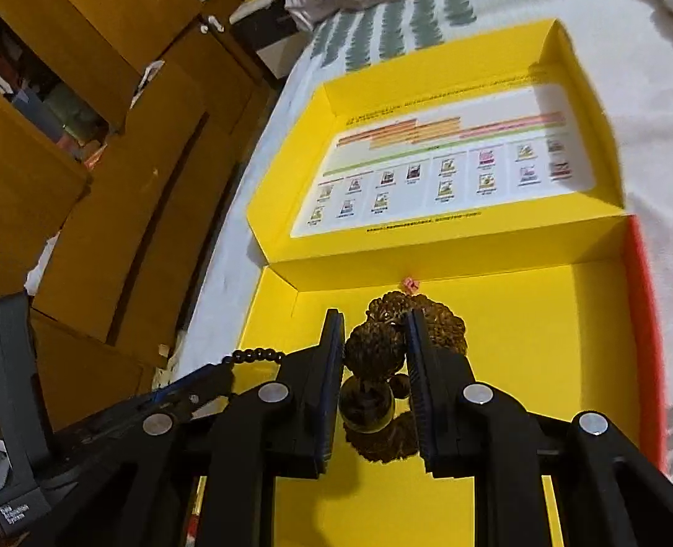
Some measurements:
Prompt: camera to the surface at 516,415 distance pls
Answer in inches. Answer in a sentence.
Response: It's 2.7in away.

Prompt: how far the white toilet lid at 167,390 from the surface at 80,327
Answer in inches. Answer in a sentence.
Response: The camera can't see the white toilet lid from here.

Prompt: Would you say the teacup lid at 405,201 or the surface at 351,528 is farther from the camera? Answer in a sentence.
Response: No teacup lid in view, so I can't say.

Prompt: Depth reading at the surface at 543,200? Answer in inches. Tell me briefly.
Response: Roughly 9.7in.

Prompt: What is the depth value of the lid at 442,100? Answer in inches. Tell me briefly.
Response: 15.5in.

